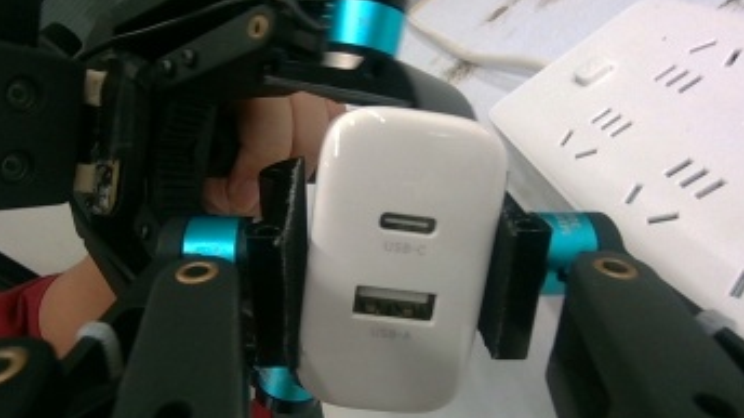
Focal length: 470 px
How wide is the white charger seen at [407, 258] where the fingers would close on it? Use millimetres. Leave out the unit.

33

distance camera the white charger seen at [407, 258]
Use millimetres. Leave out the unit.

86

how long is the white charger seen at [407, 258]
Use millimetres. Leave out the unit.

57

